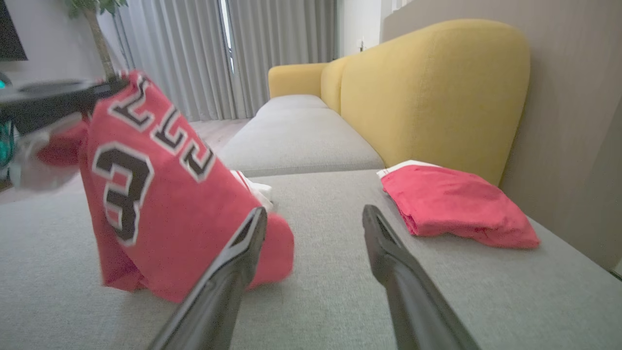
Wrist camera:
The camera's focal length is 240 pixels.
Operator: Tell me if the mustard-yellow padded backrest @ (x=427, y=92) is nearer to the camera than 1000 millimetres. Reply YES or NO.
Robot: YES
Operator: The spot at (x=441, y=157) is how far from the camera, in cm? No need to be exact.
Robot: 63 centimetres
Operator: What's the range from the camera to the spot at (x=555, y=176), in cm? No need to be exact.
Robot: 54 centimetres
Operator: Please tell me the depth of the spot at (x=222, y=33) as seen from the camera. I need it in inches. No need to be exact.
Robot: 124 inches
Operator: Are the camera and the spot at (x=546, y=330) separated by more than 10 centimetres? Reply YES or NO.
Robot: YES
